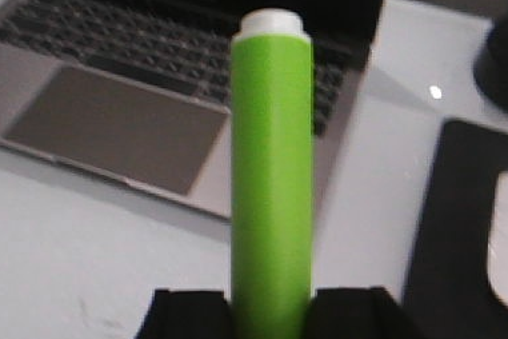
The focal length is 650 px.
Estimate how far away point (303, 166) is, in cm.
11.4
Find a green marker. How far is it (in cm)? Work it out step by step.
Pixel: (271, 47)
Opposite edges: (232, 253), (311, 253)
Size in the image = 311 - 232 = 79 px
True size ≈ 1.4 cm
Distance = focal length · true size / size in the image = 650 · 1.4 / 79 = 11.5 cm
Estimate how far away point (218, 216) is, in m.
0.429
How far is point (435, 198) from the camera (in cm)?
45.9
